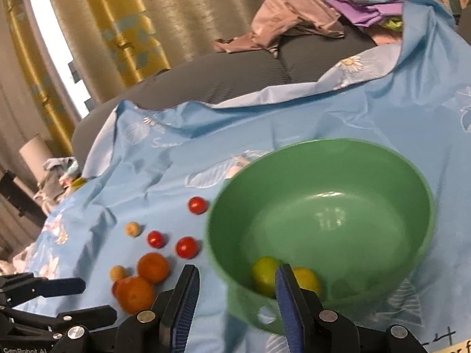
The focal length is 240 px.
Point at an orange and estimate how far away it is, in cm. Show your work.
Location: (153, 267)
Endpoints: (141, 256), (164, 279)
Size in pixels = sqrt((164 - 141)**2 + (279 - 256)**2) = 33 px
True size ~ 3.9 cm
Depth = focal length * true size / size in pixels = 240 * 3.9 / 33 = 28.4 cm
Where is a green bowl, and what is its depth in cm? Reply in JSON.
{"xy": [344, 209], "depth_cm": 26.5}
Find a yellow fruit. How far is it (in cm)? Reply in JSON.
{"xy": [307, 279], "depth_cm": 19.3}
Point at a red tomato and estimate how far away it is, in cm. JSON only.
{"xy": [186, 248], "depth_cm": 29.6}
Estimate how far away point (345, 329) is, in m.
0.068
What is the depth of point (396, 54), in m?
0.403
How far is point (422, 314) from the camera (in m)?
0.140
